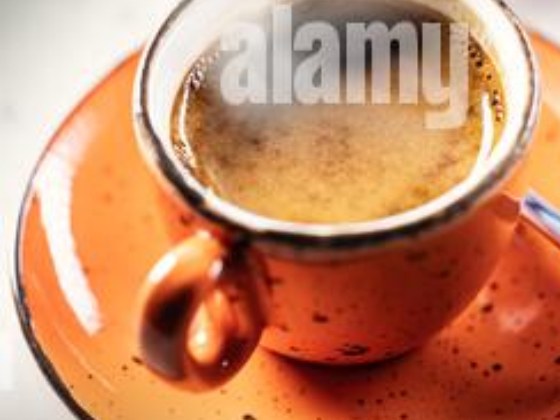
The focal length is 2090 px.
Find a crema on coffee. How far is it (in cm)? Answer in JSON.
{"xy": [340, 129], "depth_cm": 38.4}
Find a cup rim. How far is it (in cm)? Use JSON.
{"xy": [327, 232], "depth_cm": 33.7}
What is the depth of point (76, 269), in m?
0.382
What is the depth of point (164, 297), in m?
0.333
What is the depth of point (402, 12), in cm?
39.7
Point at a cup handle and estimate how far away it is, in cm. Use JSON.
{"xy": [200, 313], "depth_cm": 35.5}
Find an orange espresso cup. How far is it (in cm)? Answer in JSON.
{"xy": [322, 262], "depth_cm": 33.8}
